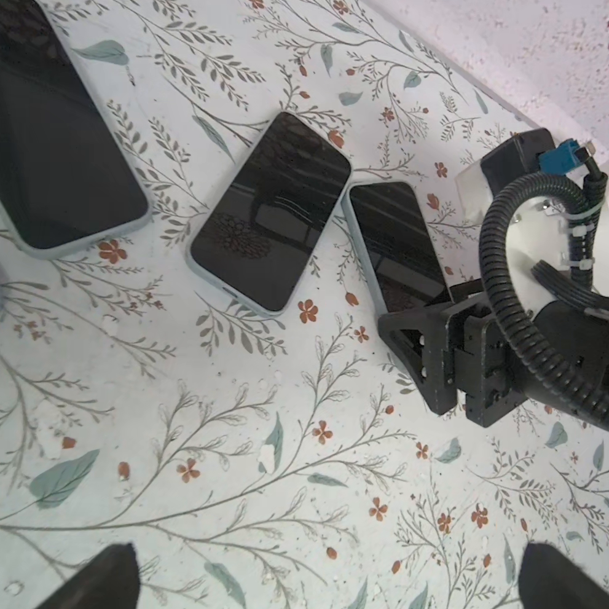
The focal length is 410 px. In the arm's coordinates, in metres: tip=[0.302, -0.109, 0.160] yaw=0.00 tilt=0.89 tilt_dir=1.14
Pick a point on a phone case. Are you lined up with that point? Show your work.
Phone case: at (125, 228)
Going straight down, the gripper lands at: (193, 516)
Offset right in the picture ≈ -0.054 m
Offset up in the picture ≈ 0.152 m
Picture right, in the arm's axes = (cos(yaw), sin(yaw)) = (cos(0.00), sin(0.00)) = (1.000, 0.000)
Picture up, in the arm's axes = (-sin(yaw), cos(yaw)) = (0.000, 1.000)
Move = offset right * picture right + offset up * picture up = -0.054 * (1.000, 0.000) + 0.152 * (0.000, 1.000) = (-0.054, 0.152) m
New position = tip + move = (0.302, -0.109) + (-0.054, 0.152) = (0.248, 0.043) m
Length of the move = sqrt((-0.054)^2 + 0.152^2) = 0.161 m
Lined up (within 0.02 m)? 0.161 >= 0.02, so no
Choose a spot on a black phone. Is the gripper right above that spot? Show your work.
Black phone: at (386, 222)
Going straight down, the gripper lands at: (193, 516)
Offset right in the picture ≈ 0.134 m
Offset up in the picture ≈ 0.205 m
Picture right, in the arm's axes = (cos(yaw), sin(yaw)) = (cos(0.00), sin(0.00)) = (1.000, 0.000)
Picture up, in the arm's axes = (-sin(yaw), cos(yaw)) = (0.000, 1.000)
Move = offset right * picture right + offset up * picture up = 0.134 * (1.000, 0.000) + 0.205 * (0.000, 1.000) = (0.134, 0.205) m
New position = tip + move = (0.302, -0.109) + (0.134, 0.205) = (0.436, 0.096) m
Length of the move = sqrt(0.134^2 + 0.205^2) = 0.245 m
Lined up (within 0.02 m)? 0.245 >= 0.02, so no
